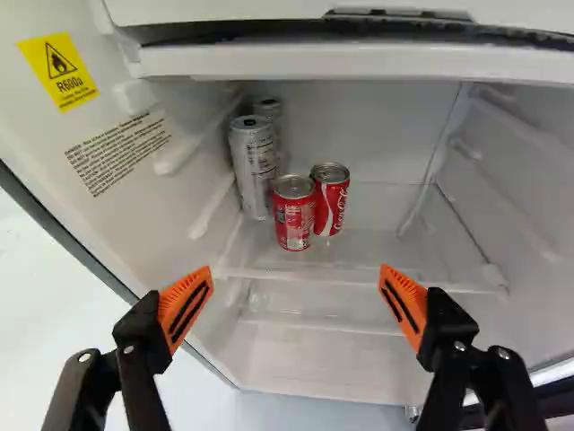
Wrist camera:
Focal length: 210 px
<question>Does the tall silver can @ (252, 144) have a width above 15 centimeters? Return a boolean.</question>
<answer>false</answer>
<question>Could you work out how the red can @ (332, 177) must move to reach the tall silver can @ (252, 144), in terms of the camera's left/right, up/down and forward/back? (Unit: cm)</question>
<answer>10.8 centimeters left, 4.3 centimeters up, 0.7 centimeters back</answer>
